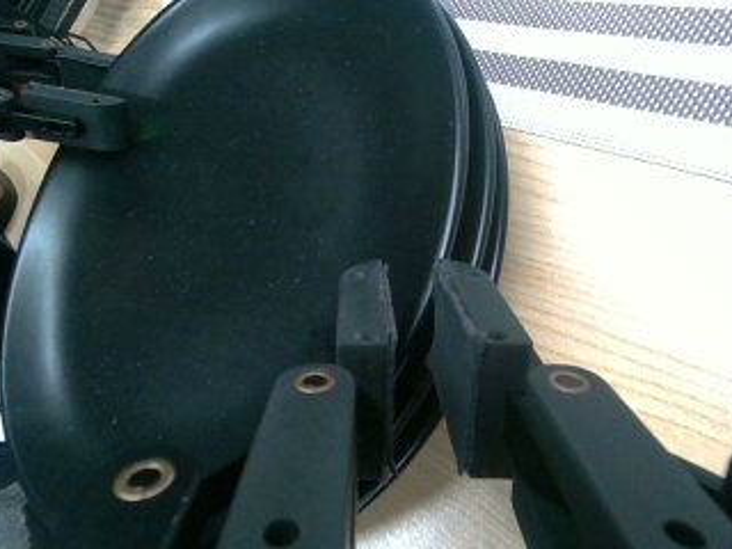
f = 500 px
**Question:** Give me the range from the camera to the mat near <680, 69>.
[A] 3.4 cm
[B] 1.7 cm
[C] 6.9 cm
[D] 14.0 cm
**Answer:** [D]

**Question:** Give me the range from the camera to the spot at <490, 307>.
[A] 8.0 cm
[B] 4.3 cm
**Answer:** [A]

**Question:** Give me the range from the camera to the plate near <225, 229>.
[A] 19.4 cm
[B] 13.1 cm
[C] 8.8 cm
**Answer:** [A]

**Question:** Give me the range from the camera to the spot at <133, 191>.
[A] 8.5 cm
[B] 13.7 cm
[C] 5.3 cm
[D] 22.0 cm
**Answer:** [D]

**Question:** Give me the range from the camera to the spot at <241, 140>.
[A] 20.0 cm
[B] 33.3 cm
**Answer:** [A]

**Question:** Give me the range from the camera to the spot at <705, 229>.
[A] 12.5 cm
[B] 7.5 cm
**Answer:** [A]

